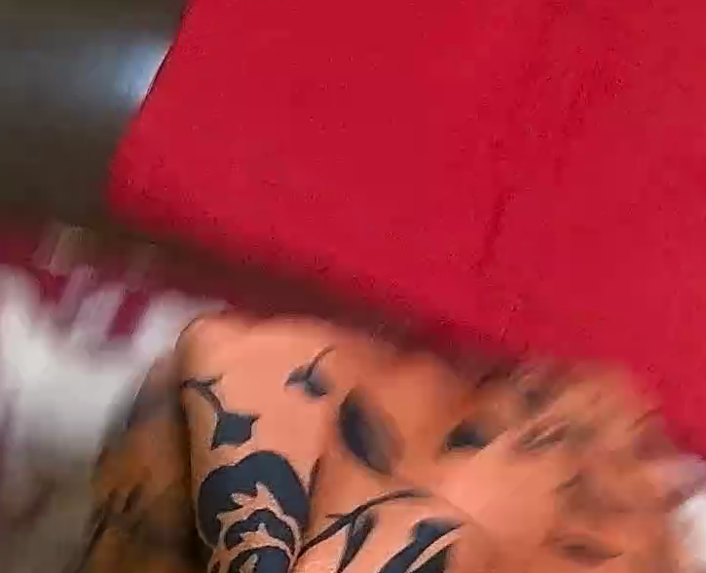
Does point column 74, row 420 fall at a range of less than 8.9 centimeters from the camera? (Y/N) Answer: N
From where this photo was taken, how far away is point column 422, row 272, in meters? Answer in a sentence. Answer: The distance from the camera to point column 422, row 272 is 0.374 meters.
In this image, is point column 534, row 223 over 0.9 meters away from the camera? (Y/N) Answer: N
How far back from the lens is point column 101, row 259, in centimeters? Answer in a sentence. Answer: Looking through the camera, point column 101, row 259 is about 29.2 centimeters away.
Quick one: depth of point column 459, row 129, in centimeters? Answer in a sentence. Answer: Point column 459, row 129 lies at roughly 36.8 centimeters from the camera.
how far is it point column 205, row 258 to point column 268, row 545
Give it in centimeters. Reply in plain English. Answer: Straight-line distance, point column 205, row 258 to point column 268, row 545: 23.5 centimeters.
